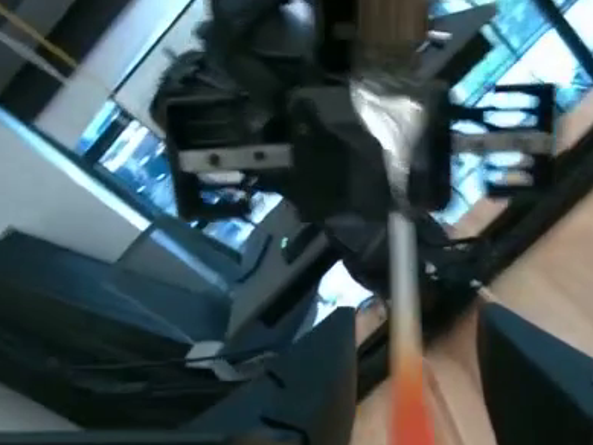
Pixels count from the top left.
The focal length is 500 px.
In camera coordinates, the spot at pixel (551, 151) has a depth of 228 millimeters.
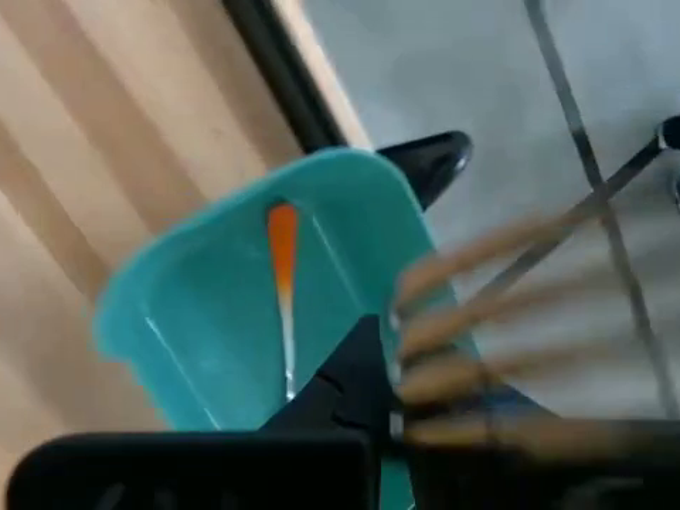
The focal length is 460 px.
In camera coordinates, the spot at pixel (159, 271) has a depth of 236 millimeters.
